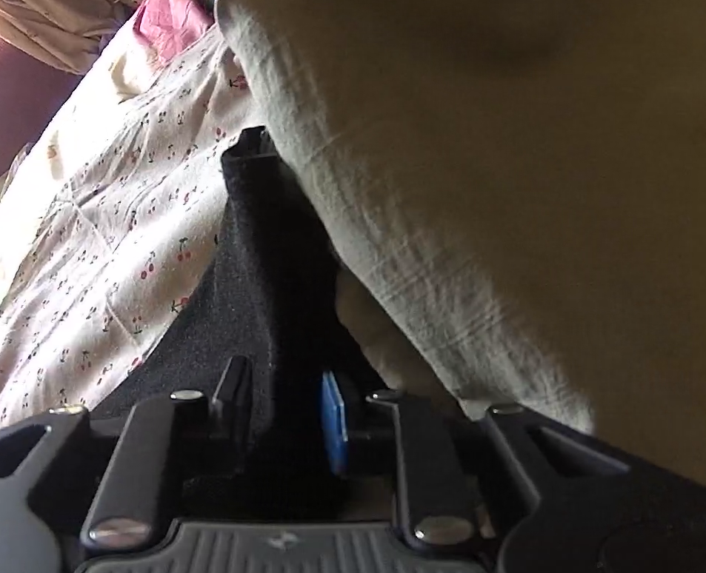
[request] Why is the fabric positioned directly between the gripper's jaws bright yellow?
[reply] It is not yellow; it is black.
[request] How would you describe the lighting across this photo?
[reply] The lighting is uneven, with the left side brightly lit and the right side in shadow.
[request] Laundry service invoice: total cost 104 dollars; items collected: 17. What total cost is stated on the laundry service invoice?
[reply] 104 dollars
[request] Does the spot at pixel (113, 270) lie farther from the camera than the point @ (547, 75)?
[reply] yes
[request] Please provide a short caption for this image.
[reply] Robotic gripper over assorted fabrics
